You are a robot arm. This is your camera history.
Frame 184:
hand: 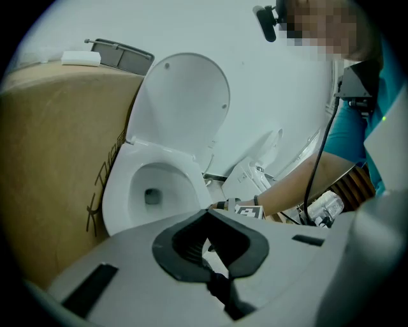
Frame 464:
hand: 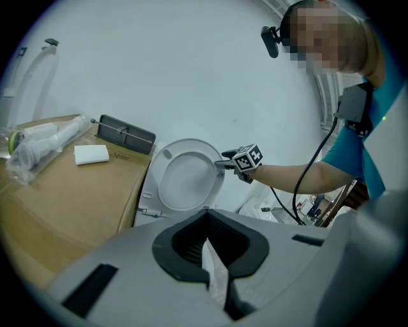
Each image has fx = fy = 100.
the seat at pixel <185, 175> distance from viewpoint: 42.2 cm
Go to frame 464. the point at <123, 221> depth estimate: 12.6 cm
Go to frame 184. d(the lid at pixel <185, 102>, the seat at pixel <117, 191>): 37.2 cm
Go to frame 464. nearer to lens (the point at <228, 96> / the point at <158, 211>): the point at <158, 211>
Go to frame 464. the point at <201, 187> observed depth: 47.4 cm
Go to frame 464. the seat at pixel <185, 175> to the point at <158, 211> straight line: 23.3 cm
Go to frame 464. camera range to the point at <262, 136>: 78.6 cm
